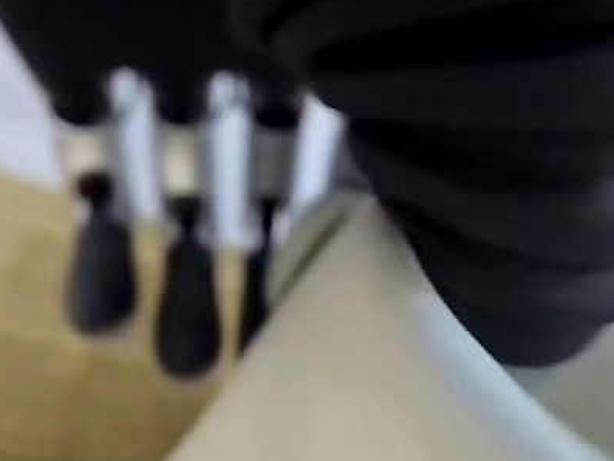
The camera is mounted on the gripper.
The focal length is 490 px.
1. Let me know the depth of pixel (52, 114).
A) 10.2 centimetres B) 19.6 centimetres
A
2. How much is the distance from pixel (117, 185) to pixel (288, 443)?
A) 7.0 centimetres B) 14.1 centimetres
A
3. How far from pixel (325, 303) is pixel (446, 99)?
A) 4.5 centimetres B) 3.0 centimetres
A
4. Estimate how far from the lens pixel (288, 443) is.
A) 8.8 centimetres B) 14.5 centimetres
A
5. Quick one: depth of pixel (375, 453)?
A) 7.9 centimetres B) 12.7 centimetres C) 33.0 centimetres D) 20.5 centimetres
A
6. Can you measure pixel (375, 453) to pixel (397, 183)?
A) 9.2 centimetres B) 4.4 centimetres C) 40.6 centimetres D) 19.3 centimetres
B
